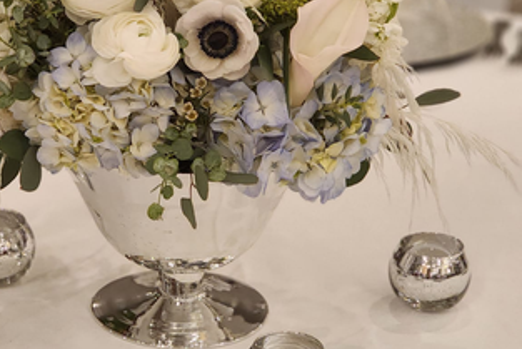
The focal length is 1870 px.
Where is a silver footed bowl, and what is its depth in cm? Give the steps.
Position in the image: (177, 263)
Edge pixels: (90, 172), (247, 334)
Apparent size = √((247 − 90)² + (334 − 172)²) = 226 px
Actual size ≈ 18.0 cm
Distance = focal length × actual size / apparent size = 1870 × 18.0 / 226 = 148.9 cm
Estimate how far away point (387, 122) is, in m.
1.380
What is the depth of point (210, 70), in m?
1.324
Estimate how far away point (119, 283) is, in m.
1.589
